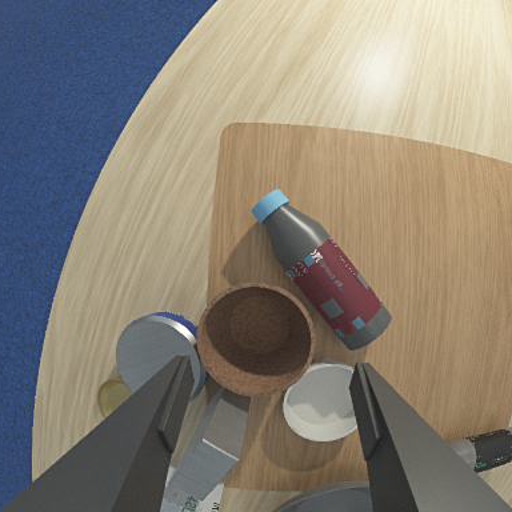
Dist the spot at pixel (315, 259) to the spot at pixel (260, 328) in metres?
approximately 0.085 metres
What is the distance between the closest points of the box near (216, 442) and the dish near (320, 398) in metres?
approximately 0.028 metres
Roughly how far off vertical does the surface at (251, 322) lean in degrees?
approximately 90°
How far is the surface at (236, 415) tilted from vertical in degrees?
approximately 0°
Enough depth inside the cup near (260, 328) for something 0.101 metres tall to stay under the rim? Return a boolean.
false
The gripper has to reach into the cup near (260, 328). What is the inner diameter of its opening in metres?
approximately 0.074 metres
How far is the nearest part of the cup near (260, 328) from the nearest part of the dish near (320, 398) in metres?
approximately 0.016 metres
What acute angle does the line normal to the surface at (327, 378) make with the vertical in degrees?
approximately 0°
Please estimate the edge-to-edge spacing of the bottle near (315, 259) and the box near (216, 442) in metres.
approximately 0.088 metres
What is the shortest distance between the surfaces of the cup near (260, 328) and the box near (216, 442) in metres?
approximately 0.011 metres
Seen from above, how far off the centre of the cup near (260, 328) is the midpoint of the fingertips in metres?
approximately 0.014 metres
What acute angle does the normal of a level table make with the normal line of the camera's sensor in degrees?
approximately 5°
